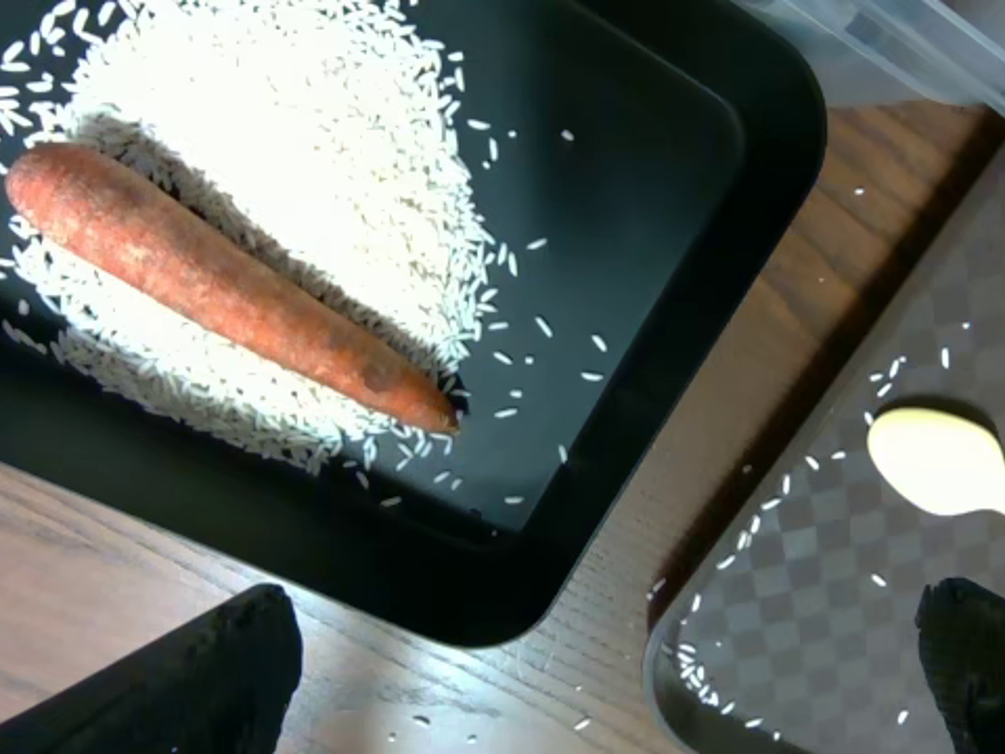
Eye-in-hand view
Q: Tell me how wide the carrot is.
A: 2.2cm
